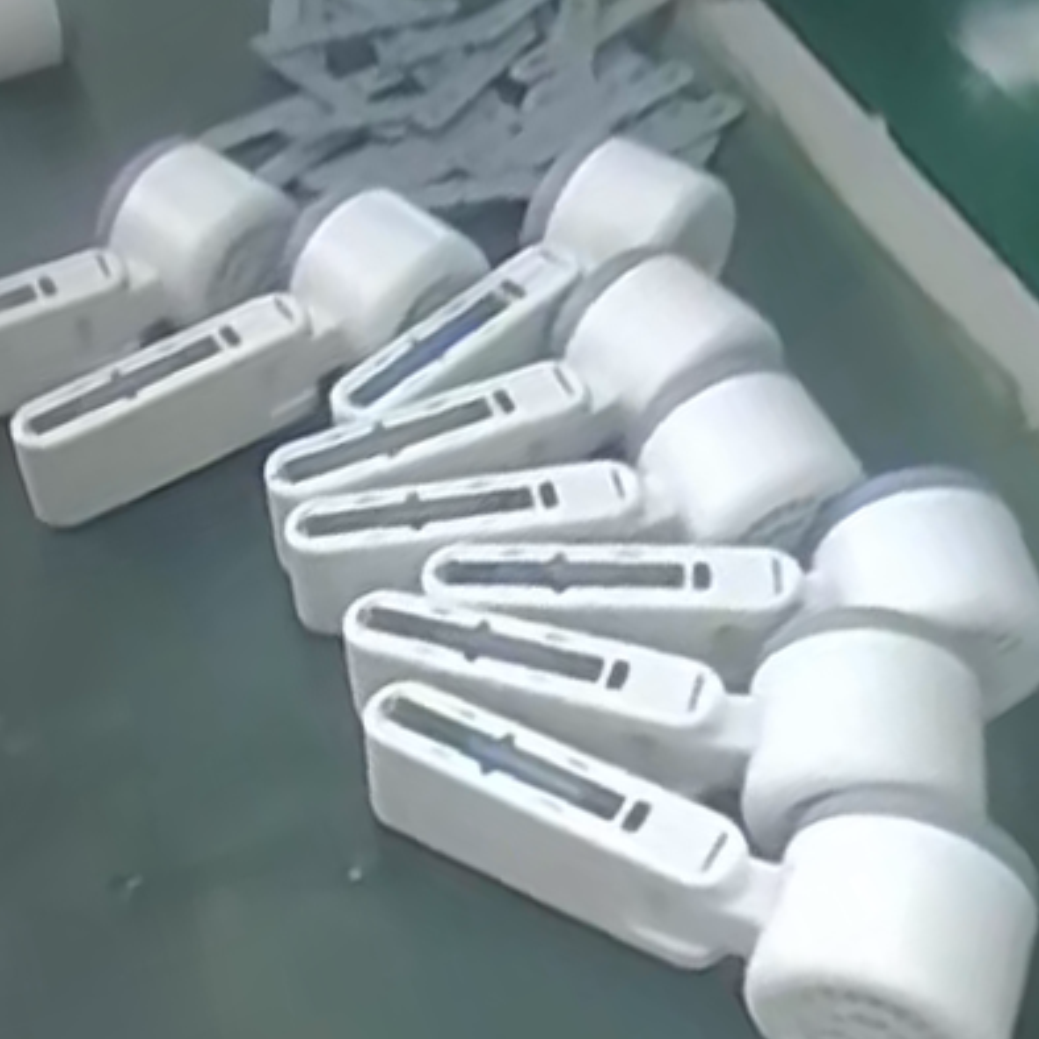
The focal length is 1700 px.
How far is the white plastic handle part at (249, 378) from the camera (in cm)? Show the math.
Edges: (32, 511), (463, 233)
Real size ≈ 16.3 cm
Size in pixels = sqrt((463 - 32)^2 + (511 - 233)^2) = 513 px
Depth = focal length * real size / size in pixels = 1700 * 16.3 / 513 = 54.0 cm
